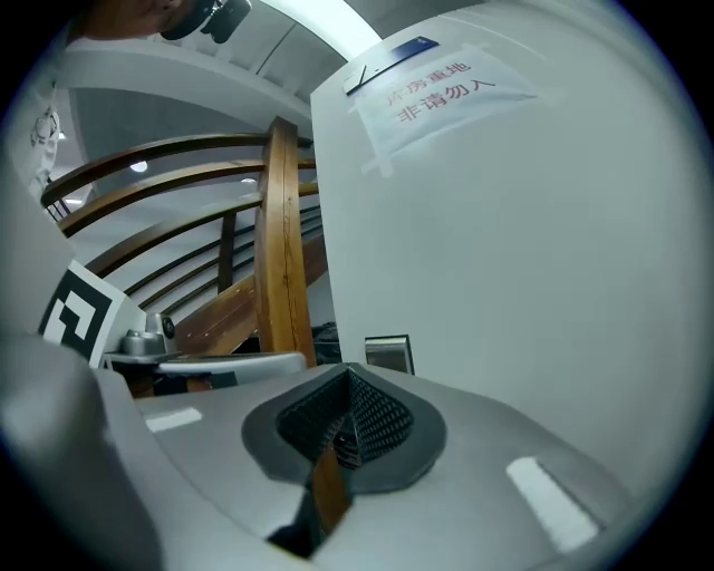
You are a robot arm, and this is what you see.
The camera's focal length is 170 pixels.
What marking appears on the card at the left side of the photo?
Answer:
The card bears a blocky black-and-white geometric marker.
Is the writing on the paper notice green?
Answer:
No, it is red.
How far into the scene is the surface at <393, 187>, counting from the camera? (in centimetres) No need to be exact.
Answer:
25 centimetres.
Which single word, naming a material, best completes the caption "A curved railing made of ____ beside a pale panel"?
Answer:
Wood
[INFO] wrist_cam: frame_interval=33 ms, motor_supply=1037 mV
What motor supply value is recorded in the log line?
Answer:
1037 mV
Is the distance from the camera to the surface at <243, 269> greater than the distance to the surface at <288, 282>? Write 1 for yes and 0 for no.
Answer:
1
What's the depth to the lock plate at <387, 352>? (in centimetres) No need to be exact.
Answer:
24 centimetres.
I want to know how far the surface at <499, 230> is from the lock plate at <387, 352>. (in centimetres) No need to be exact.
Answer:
23 centimetres.
